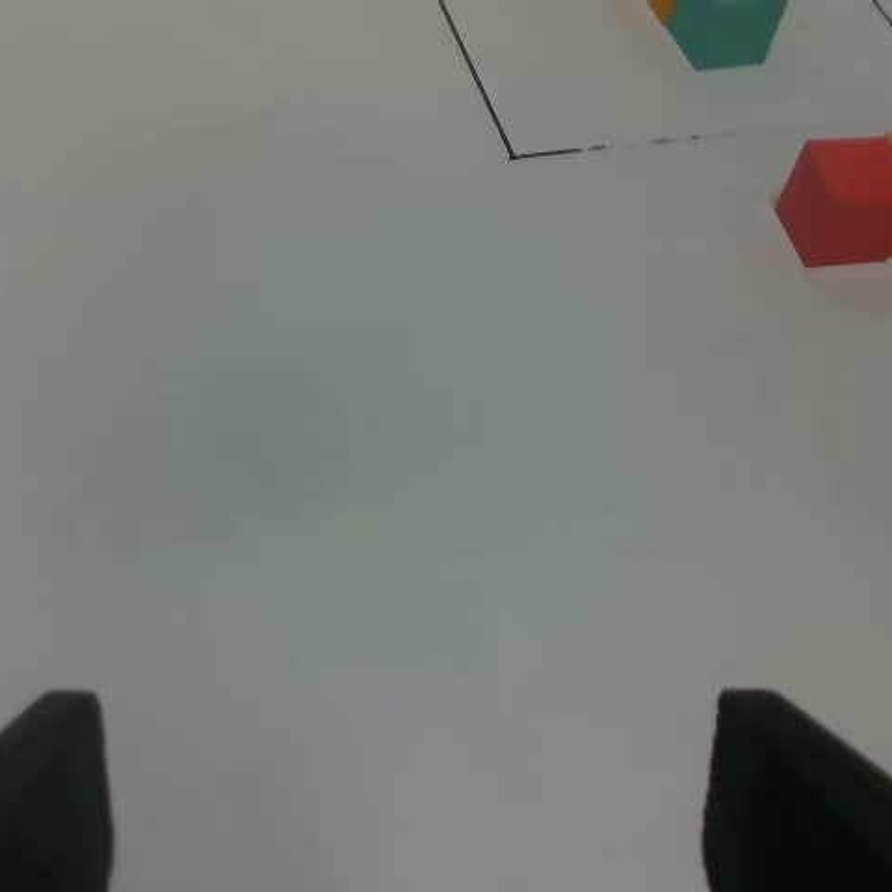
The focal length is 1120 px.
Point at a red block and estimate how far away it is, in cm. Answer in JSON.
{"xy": [848, 203], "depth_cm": 46.8}
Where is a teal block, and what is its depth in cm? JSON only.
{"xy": [716, 32], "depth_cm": 55.9}
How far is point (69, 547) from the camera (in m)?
0.390
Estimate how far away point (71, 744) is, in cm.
10.7
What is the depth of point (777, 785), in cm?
10.4
